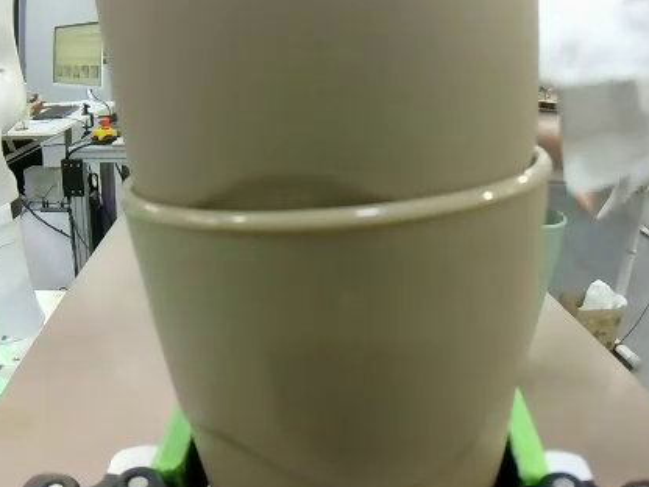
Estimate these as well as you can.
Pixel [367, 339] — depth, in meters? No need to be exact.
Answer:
0.07 meters
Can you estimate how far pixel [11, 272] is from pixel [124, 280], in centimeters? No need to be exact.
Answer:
22 centimeters
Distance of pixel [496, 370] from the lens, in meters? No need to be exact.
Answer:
0.09 meters
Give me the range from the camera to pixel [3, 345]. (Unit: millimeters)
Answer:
714 millimeters
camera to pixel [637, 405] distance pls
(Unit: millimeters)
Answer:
453 millimeters
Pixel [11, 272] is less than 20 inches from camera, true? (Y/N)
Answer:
N
